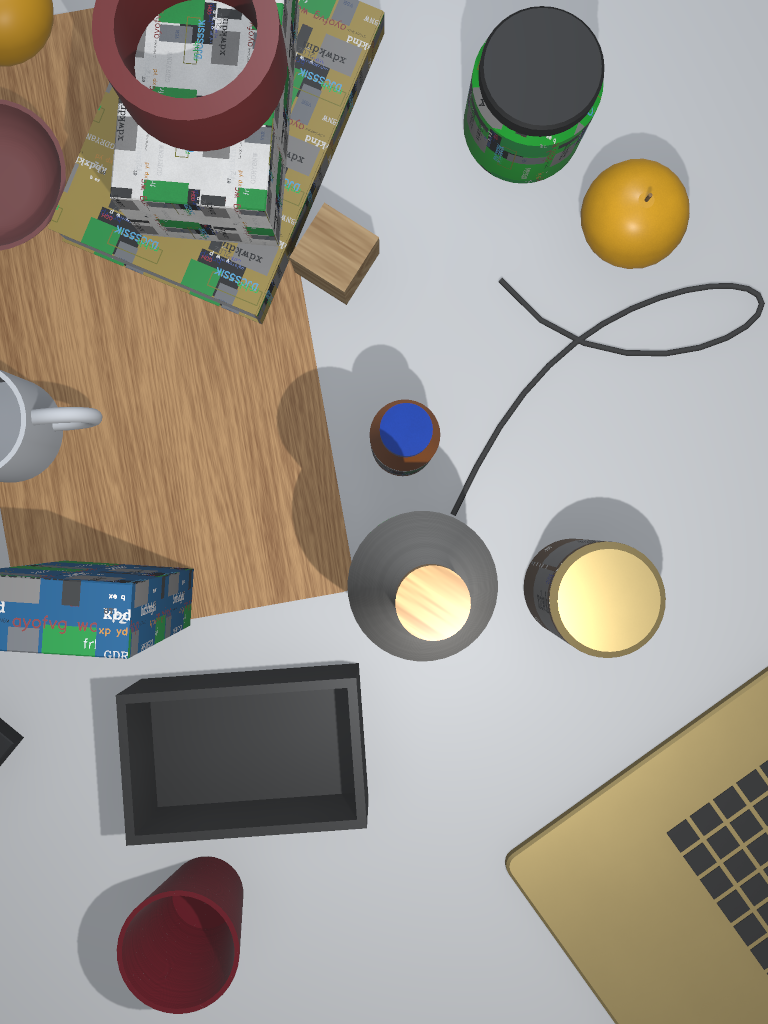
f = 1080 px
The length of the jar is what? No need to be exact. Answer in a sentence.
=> The estimated length of the jar is 11 cm.
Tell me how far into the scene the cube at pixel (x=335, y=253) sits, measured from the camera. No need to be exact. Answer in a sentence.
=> The depth of the cube at pixel (x=335, y=253) is 69 cm.
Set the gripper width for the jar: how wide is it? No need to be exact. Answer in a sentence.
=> The real width of the jar is roughly 8 cm.
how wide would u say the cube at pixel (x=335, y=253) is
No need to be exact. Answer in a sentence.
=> Edge to edge, the cube at pixel (x=335, y=253) spans 5 cm.
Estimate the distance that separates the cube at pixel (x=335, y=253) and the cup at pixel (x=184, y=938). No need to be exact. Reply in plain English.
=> Straight-line distance, the cube at pixel (x=335, y=253) to the cup at pixel (x=184, y=938): 45 cm.
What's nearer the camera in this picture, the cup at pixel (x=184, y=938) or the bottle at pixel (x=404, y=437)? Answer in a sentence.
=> Checking the cup at pixel (x=184, y=938) against the bottle at pixel (x=404, y=437), the one with less depth is the bottle.
